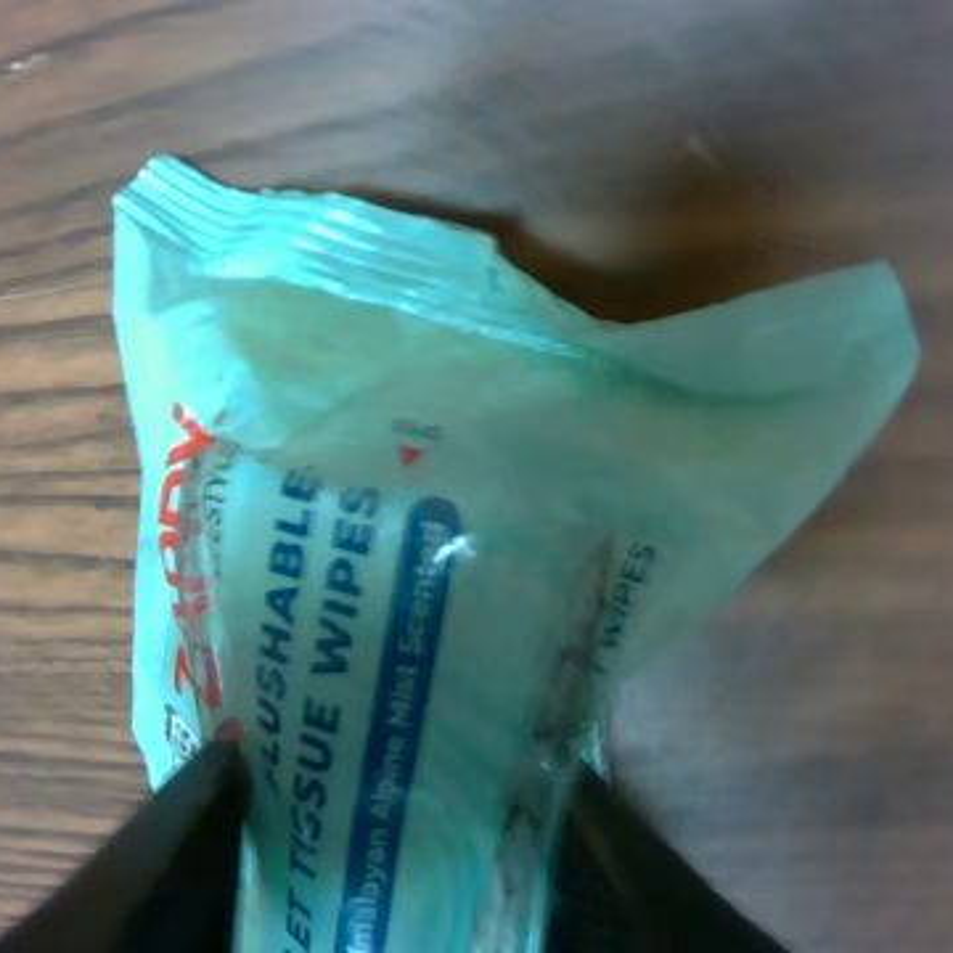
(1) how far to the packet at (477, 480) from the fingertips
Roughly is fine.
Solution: 4 centimeters
